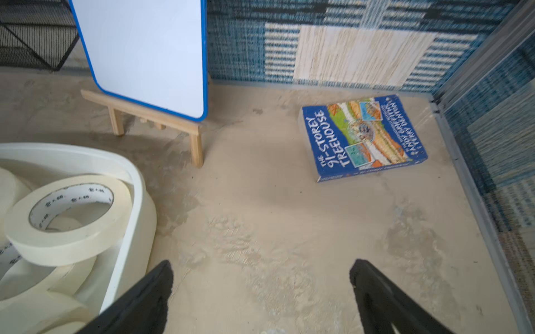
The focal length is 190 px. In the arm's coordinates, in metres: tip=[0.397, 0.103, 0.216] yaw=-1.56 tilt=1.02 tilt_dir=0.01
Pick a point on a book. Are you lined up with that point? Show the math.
Book: at (361, 136)
Spot straight below the gripper: (264, 284)
Offset right in the image ~ 0.173 m
Offset up in the image ~ 0.215 m
Image right, in the arm's axes = (cos(yaw), sin(yaw)) = (cos(-1.56), sin(-1.56)) = (0.011, -1.000)
Image up, in the arm's axes = (-sin(yaw), cos(yaw)) = (1.000, 0.011)
Move = offset right * image right + offset up * image up = 0.173 * (0.011, -1.000) + 0.215 * (1.000, 0.011) = (0.217, -0.171) m
New position = tip + move = (0.397, 0.103) + (0.217, -0.171) = (0.614, -0.068) m
Distance to move = sqrt(0.217**2 + (-0.171)**2) = 0.276 m
Lined up (within 0.02 m)? 0.276 >= 0.02, so no
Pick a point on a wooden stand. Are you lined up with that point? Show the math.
Wooden stand: at (116, 105)
Spot straight below the gripper: (264, 284)
Offset right in the image ~ -0.238 m
Offset up in the image ~ 0.225 m
Image right, in the arm's axes = (cos(yaw), sin(yaw)) = (cos(-1.56), sin(-1.56)) = (0.011, -1.000)
Image up, in the arm's axes = (-sin(yaw), cos(yaw)) = (1.000, 0.011)
Move = offset right * image right + offset up * image up = -0.238 * (0.011, -1.000) + 0.225 * (1.000, 0.011) = (0.222, 0.240) m
New position = tip + move = (0.397, 0.103) + (0.222, 0.240) = (0.619, 0.343) m
Distance to move = sqrt(0.222**2 + 0.240**2) = 0.327 m
Lined up (within 0.02 m)? 0.327 >= 0.02, so no
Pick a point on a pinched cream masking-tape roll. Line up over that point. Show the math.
Pinched cream masking-tape roll: at (45, 248)
Spot straight below the gripper: (264, 284)
Offset right in the image ~ -0.238 m
Offset up in the image ~ 0.027 m
Image right, in the arm's axes = (cos(yaw), sin(yaw)) = (cos(-1.56), sin(-1.56)) = (0.011, -1.000)
Image up, in the arm's axes = (-sin(yaw), cos(yaw)) = (1.000, 0.011)
Move = offset right * image right + offset up * image up = -0.238 * (0.011, -1.000) + 0.027 * (1.000, 0.011) = (0.024, 0.238) m
New position = tip + move = (0.397, 0.103) + (0.024, 0.238) = (0.421, 0.341) m
Distance to move = sqrt(0.024**2 + 0.238**2) = 0.239 m
Lined up to begin with (within 0.02 m)? 0.239 >= 0.02, so no
